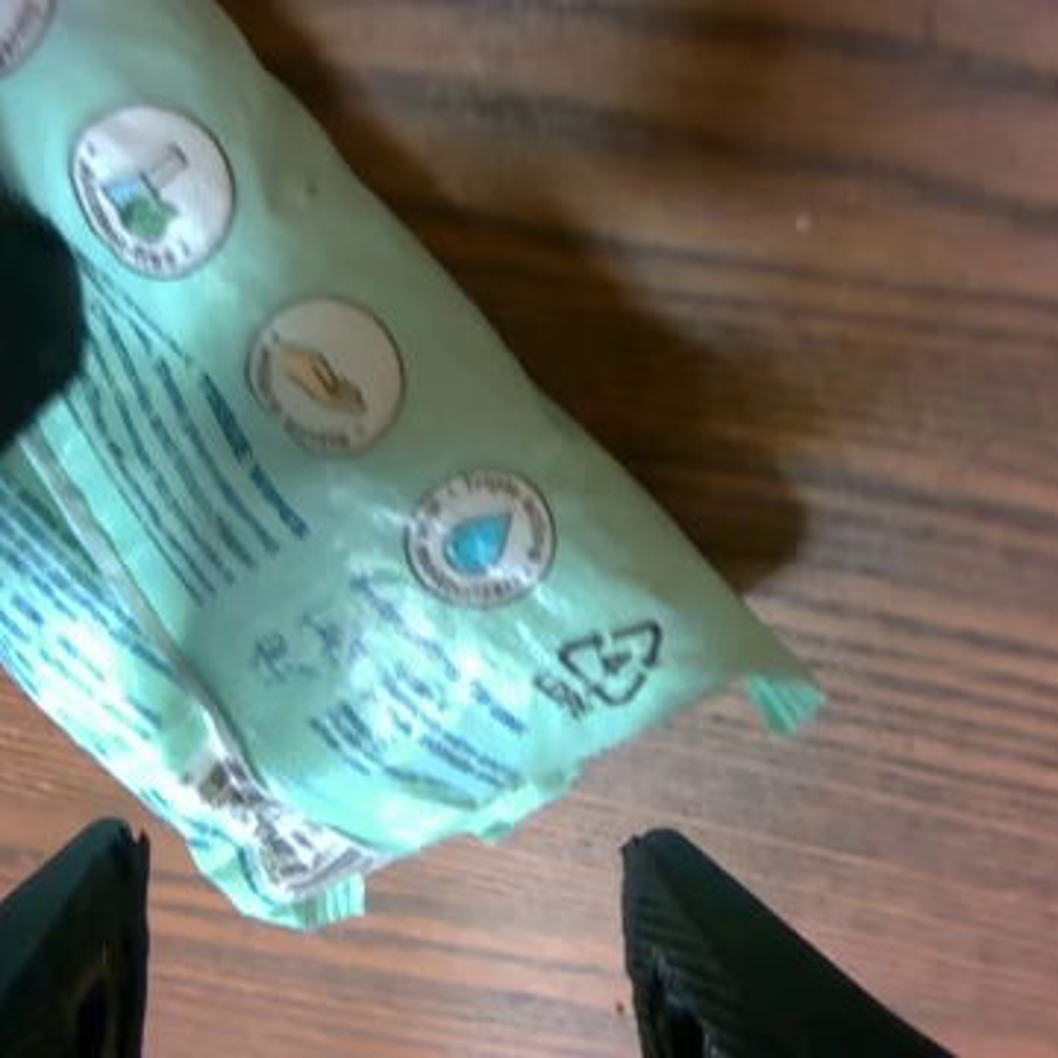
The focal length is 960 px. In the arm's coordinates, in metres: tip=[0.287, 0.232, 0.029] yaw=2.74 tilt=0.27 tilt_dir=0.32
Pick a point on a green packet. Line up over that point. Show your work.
Green packet: pixel (307, 562)
Going straight down, the gripper lands at: (417, 843)
Gap right in the image ≈ -0.011 m
Gap up in the image ≈ 0.032 m
Image right, in the arm's axes = (cos(yaw), sin(yaw)) = (cos(2.74), sin(2.74)) = (-0.920, 0.391)
Image up, in the arm's axes = (-sin(yaw), cos(yaw)) = (-0.391, -0.920)
Move = gap right × image right + gap up × image up = -0.011 × (-0.920, 0.391) + 0.032 × (-0.391, -0.920) = (-0.002, -0.034) m
New position = tip + move = (0.287, 0.232) + (-0.002, -0.034) = (0.285, 0.198) m
Length of the move = √((-0.002)² + (-0.034)²) = 0.034 m
Already lined up (within 0.02 m)? 0.034 ≥ 0.02, so no
